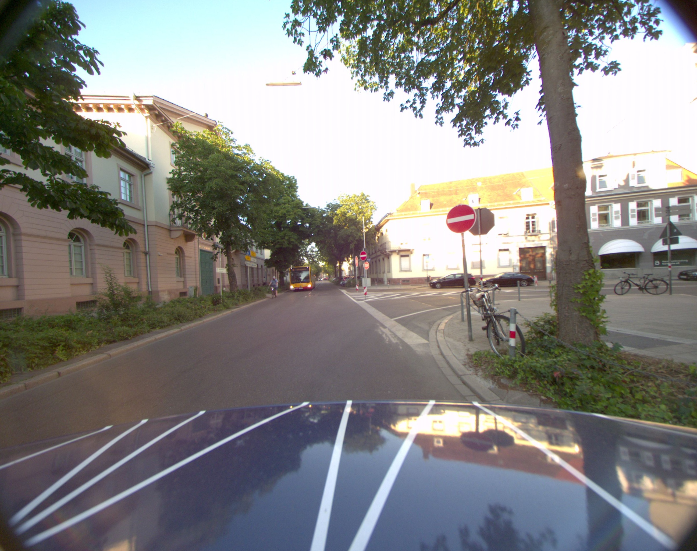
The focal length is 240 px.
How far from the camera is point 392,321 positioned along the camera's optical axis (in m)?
8.24

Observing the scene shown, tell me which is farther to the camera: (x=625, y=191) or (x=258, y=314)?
(x=625, y=191)

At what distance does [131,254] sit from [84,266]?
127 inches

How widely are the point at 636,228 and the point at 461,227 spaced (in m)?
32.0

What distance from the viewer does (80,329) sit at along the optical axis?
7.16 m

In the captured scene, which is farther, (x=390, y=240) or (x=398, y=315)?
(x=390, y=240)

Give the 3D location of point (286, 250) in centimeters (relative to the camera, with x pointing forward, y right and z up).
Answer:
(3272, -842, 372)

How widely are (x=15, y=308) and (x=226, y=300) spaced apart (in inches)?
285

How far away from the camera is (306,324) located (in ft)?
28.4

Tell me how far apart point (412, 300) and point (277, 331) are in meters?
9.34

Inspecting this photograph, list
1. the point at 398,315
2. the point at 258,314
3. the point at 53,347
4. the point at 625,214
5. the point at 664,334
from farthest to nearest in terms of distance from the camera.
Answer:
the point at 625,214 > the point at 258,314 > the point at 398,315 > the point at 53,347 > the point at 664,334

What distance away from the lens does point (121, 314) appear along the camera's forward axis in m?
8.55

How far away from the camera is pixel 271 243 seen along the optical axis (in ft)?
97.5

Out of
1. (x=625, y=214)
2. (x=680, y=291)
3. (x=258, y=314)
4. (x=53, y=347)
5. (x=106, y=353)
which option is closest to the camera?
(x=53, y=347)

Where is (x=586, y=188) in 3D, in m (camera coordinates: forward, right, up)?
(3.01, 2.91, 1.10)

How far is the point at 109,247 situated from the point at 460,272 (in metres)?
30.0

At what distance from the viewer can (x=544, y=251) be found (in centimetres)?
2622

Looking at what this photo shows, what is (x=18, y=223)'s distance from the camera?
31.3ft

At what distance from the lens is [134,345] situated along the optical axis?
6.64 meters

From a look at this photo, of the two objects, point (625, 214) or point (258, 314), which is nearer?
point (258, 314)

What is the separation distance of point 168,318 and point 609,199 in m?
37.0

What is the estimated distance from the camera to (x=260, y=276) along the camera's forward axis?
4415cm

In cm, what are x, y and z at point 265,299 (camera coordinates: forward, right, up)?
(2059, -708, -174)
